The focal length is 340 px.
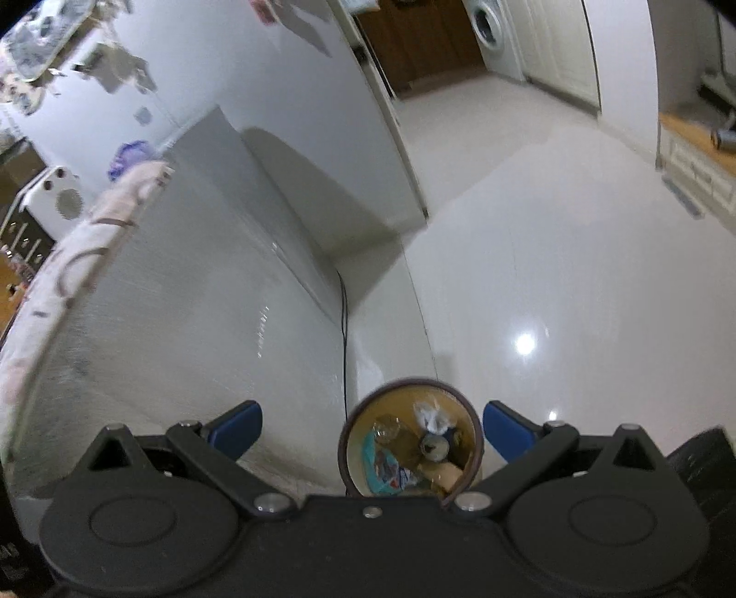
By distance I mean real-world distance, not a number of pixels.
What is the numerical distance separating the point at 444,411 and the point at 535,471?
0.564 metres

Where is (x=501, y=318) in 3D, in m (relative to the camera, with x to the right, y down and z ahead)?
(0.350, -0.004, 0.909)

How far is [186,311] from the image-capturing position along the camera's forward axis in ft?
1.507

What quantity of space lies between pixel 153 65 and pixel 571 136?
68.98 inches

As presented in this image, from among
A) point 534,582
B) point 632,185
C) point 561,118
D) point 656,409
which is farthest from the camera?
point 561,118

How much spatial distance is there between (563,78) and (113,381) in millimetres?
2215

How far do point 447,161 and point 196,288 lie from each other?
4.576 ft

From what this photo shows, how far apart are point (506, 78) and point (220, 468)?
287.7cm

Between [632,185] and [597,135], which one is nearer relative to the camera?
[632,185]

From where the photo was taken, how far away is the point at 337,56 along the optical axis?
77.1cm

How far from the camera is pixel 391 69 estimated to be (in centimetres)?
238.0

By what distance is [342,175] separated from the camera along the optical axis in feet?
3.550

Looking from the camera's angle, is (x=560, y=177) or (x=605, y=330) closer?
(x=605, y=330)

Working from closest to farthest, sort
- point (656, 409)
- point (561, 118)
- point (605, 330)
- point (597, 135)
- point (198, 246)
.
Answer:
point (198, 246)
point (656, 409)
point (605, 330)
point (597, 135)
point (561, 118)

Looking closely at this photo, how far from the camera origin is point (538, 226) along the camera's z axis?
3.436 ft

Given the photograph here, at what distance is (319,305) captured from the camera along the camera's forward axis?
966mm

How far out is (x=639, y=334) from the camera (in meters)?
0.699

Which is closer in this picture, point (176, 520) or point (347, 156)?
point (176, 520)

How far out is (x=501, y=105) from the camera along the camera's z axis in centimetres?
173.8

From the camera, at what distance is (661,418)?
1.840 feet

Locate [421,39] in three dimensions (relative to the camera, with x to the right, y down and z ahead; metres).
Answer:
(0.390, -2.380, 2.166)

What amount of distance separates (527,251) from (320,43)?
2.959 ft

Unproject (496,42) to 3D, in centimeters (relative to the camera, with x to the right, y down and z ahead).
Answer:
(86.8, -200.2, 174.7)
